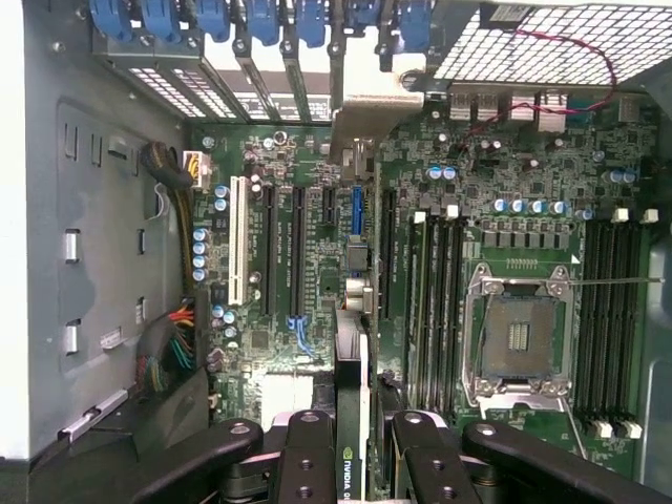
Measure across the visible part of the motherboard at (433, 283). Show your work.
Physical size ≈ 31.5 cm
Edges: (197, 281), (645, 286)
Size in the image = √((645 - 197)² + (286 - 281)²) = 448 px
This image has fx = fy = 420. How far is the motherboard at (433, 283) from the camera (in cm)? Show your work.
Depth = focal length · physical size / size in the image = 420 · 31.5 / 448 = 29.5 cm
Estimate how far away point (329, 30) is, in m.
0.171
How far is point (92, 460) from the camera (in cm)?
16.5
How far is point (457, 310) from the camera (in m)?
0.288
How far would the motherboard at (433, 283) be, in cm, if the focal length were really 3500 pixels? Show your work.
Depth = focal length · physical size / size in the image = 3500 · 31.5 / 448 = 246.1 cm
